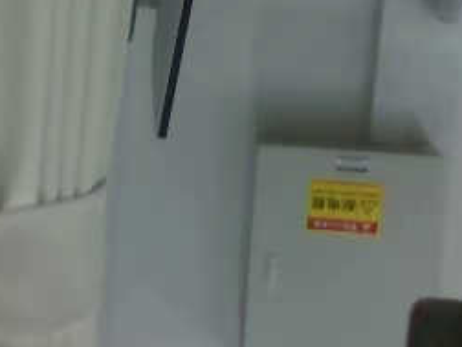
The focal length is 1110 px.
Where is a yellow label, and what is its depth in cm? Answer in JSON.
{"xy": [345, 206], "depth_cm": 431.5}
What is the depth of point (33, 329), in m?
0.98
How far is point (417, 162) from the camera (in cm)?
424.6
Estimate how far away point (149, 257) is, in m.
4.44
